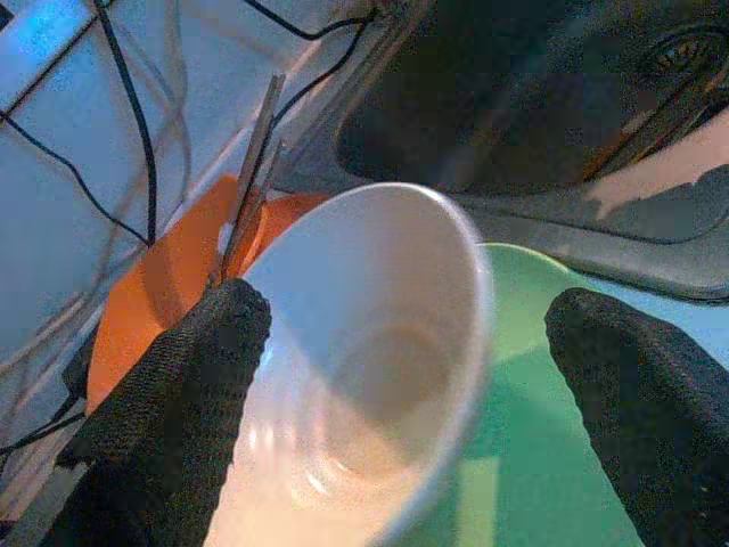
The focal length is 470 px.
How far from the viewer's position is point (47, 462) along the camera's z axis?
0.435 m

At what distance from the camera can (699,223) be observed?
187 millimetres

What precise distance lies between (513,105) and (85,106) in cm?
46.3

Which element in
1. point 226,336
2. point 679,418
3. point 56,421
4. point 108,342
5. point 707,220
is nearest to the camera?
point 679,418

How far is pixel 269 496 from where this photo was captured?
18.1 cm

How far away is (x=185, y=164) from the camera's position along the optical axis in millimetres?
488

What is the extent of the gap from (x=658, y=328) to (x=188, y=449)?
78 millimetres

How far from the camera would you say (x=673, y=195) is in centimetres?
20.1

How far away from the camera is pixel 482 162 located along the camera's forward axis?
0.544 metres

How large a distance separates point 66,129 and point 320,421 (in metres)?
0.377

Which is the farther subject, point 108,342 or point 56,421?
point 56,421

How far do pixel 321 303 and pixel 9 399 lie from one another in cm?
41.9

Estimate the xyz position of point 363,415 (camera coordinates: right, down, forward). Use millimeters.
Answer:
(-2, 62, 201)

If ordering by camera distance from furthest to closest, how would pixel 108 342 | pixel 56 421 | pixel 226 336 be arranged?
pixel 56 421 > pixel 108 342 > pixel 226 336

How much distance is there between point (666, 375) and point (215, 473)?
72 mm

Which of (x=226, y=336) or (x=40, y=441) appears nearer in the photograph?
(x=226, y=336)

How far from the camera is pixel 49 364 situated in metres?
0.456

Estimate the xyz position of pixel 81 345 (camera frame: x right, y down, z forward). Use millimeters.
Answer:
(-292, 72, 460)

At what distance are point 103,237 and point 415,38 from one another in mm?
386

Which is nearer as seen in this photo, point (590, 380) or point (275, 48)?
point (590, 380)

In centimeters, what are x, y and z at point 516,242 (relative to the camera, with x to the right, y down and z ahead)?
(7.7, -1.7, 23.8)

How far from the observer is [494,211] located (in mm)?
264

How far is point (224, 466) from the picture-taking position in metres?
0.081
